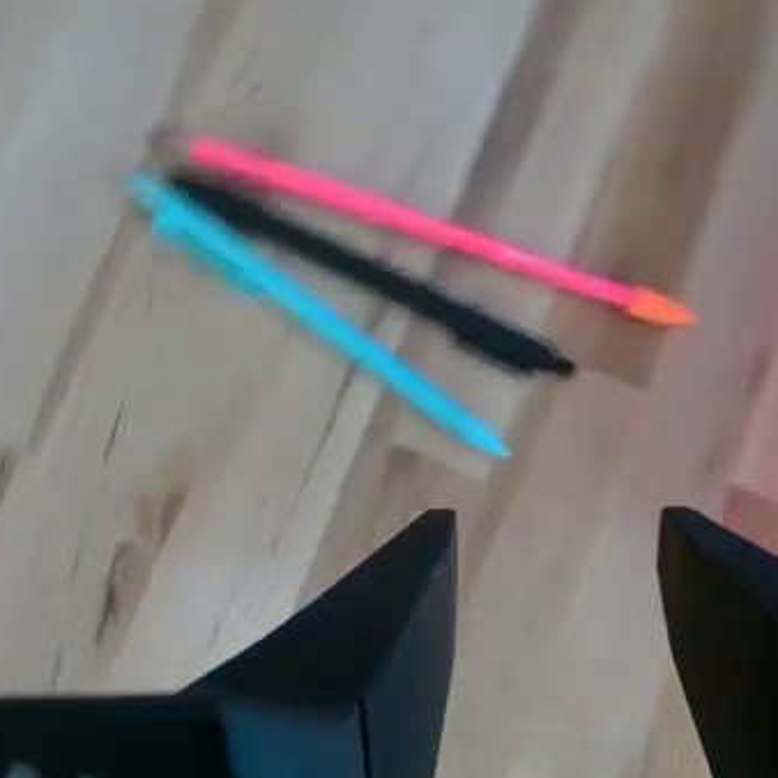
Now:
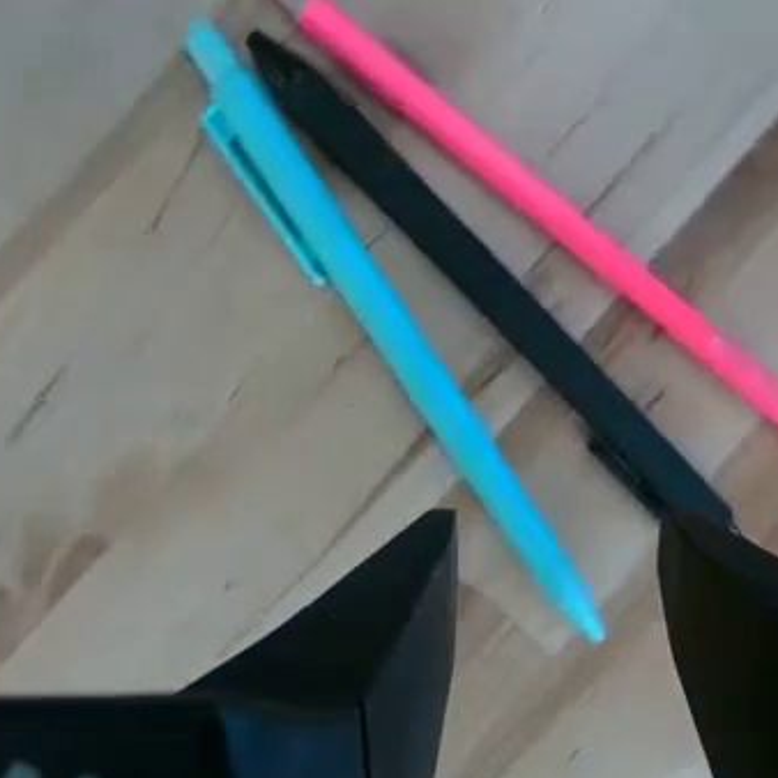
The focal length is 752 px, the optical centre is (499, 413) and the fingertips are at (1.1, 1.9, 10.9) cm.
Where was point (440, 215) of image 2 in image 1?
[315, 238]
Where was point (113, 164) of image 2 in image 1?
[112, 273]
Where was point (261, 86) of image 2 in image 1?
[181, 197]
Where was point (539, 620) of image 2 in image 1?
[467, 460]
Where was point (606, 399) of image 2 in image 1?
[455, 311]
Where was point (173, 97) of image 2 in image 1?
[133, 223]
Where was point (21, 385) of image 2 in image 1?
[103, 417]
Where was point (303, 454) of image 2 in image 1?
[282, 401]
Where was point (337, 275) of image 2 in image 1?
[268, 288]
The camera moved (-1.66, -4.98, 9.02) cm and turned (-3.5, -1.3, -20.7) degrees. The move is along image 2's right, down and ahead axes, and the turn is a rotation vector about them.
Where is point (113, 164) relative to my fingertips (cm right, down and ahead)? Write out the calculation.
In image 1: (112, 273)
Lens distortion: small
Corrected for the turn = (112, 273) rotated by (3.5, 1.3, 20.7) degrees = (209, 101)
Disparity in x = 209 - 113 = 96 px
Pixels from centre = 209 - 499 = -290 px
Depth = (focal length · move right - pixels from centre · move ahead) / disparity = (752 · (-1.66) - (-290) · 9.02) / 96 = (-1248.32 - (-2615.8)) / 96 = 1367.48 / 96 = 14.2 cm
Right of the camera = (x - centre x) · depth / focal length = (113 - 499) · 14.2 / 752 = -7.3 cm
Down from the camera = (y - centre y) · depth / focal length = (164 - 413) · 14.2 / 752 = -4.7 cm
From the fingertips = (right, down, depth) - fingertips = (-7.3, -4.7, 14.2) - (1.1, 1.9, 10.9) = (-8.4, -6.6, 3.3) cm
Between the fingers? no
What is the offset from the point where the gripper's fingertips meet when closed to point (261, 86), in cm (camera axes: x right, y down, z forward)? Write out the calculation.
In image 1: (181, 197)
Lens distortion: small
Corrected for the turn = (181, 197) rotated by (3.5, 1.3, 20.7) degrees = (300, 51)
Disparity in x = 300 - 261 = 39 px
Pixels from centre = 300 - 499 = -199 px
Depth = (focal length · move right - pixels from centre · move ahead) / disparity = (752 · (-1.66) - (-199) · 9.02) / 39 = (-1248.32 - (-1794.98)) / 39 = 546.66 / 39 = 14.0 cm
Right of the camera = (x - centre x) · depth / focal length = (261 - 499) · 14.0 / 752 = -4.4 cm
Down from the camera = (y - centre y) · depth / focal length = (86 - 413) · 14.0 / 752 = -6.1 cm
From the fingertips = (right, down, depth) - fingertips = (-4.4, -6.1, 14.0) - (1.1, 1.9, 10.9) = (-5.5, -8.0, 3.1) cm
Between the fingers? no
